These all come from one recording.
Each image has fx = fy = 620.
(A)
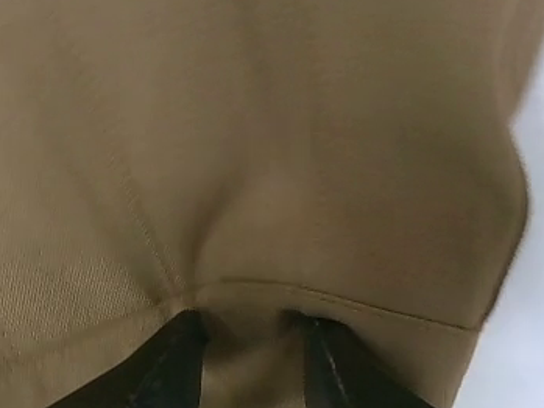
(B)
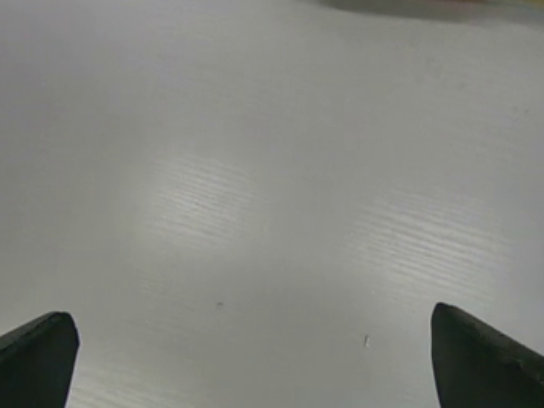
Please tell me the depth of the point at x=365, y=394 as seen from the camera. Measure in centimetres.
35.4 cm.
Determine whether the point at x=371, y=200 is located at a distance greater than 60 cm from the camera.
No.
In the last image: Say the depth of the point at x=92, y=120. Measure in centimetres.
39.8 cm.
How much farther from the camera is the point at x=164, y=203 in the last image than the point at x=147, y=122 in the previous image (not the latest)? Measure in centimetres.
24.1 cm.
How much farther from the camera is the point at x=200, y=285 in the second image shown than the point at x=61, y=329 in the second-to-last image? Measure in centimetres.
21.5 cm.
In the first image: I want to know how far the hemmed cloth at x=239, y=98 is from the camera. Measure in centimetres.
14.0 cm.
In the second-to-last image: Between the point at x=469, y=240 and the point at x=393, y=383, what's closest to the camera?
The point at x=393, y=383.
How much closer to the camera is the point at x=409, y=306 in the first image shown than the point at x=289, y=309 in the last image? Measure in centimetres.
21.6 cm.
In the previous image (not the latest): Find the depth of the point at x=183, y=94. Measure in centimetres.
14.1 cm.
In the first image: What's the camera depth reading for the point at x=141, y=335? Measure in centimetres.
16.1 cm.
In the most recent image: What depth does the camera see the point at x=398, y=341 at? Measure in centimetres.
35.5 cm.
